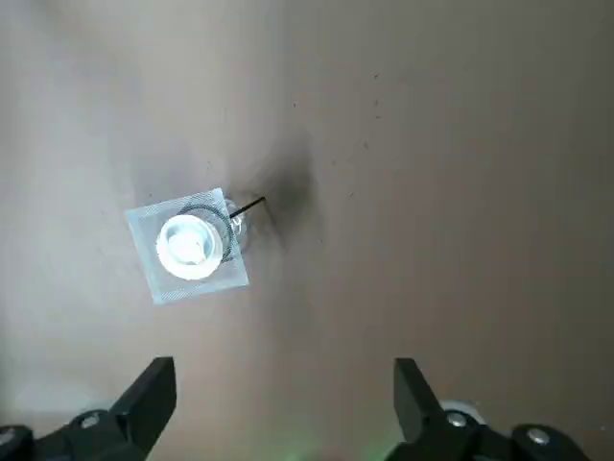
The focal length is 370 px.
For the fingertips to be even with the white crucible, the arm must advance 12.2 in.
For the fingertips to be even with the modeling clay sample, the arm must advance 12.1 in.
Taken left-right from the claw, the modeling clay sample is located 5.5 in left.
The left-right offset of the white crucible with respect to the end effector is 6.5 in left.
